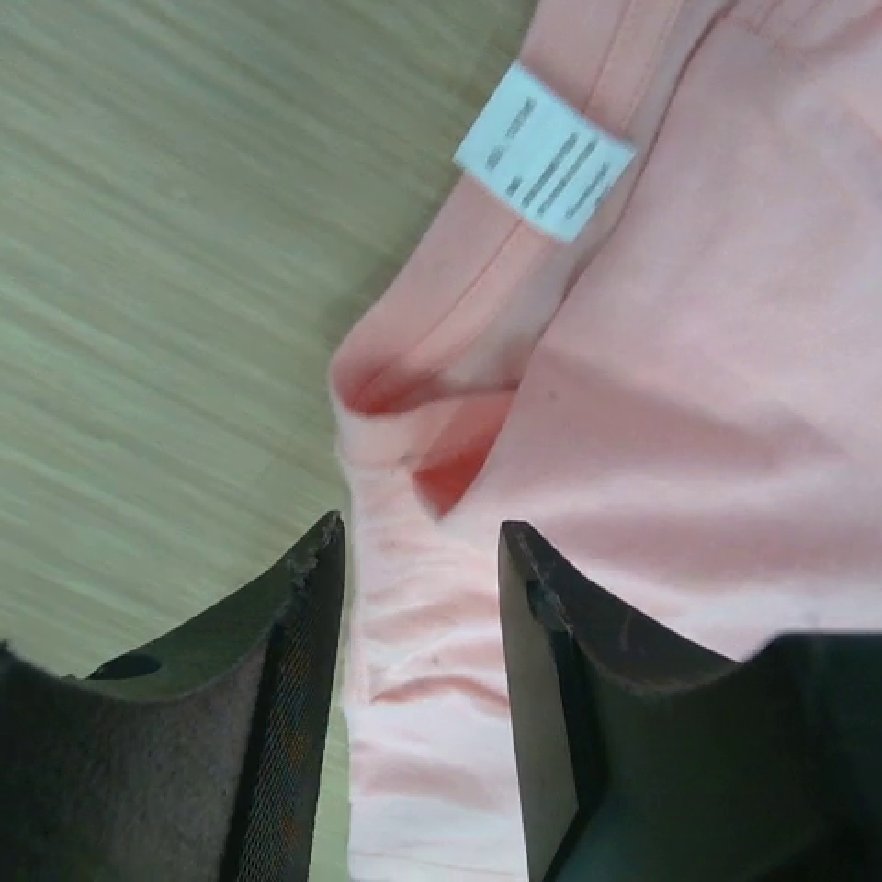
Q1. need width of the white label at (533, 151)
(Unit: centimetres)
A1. 2.4 centimeters

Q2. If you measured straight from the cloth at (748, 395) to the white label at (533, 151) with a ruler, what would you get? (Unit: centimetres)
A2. 8.6 centimeters

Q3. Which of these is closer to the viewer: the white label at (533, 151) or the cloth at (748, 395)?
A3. the white label

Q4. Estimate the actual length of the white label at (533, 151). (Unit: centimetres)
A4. 3.4 centimeters

